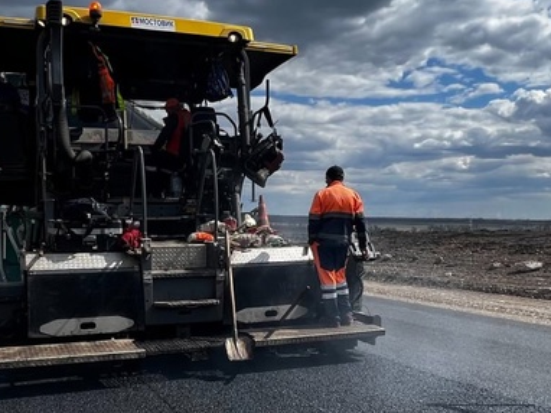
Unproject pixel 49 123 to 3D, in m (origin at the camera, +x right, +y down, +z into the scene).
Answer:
(-1.87, -0.68, 5.42)

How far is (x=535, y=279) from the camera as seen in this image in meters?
16.2

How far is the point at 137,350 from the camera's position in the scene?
193 inches

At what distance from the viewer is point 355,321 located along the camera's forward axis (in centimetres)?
619

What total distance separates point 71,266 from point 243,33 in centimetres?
261

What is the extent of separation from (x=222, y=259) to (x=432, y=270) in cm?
1469

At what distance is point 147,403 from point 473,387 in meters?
2.37

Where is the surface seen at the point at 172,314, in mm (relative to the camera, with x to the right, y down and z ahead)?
(-846, 879, 5341)

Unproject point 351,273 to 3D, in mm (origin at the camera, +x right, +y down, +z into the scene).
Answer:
(703, 644, 6378)

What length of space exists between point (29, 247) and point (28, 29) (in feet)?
6.21

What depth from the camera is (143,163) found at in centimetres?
568

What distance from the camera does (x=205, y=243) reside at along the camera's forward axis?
550cm

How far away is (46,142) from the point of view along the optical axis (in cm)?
545

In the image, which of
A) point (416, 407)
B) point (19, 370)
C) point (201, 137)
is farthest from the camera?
point (201, 137)

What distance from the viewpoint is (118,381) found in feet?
16.3

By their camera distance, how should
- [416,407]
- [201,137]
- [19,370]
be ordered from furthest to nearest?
[201,137]
[19,370]
[416,407]

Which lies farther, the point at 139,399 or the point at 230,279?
the point at 230,279

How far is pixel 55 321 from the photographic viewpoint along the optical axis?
4.99 meters

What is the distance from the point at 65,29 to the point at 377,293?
9.41m

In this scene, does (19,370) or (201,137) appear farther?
(201,137)

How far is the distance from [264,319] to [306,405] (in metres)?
1.42

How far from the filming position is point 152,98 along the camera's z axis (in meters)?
6.90
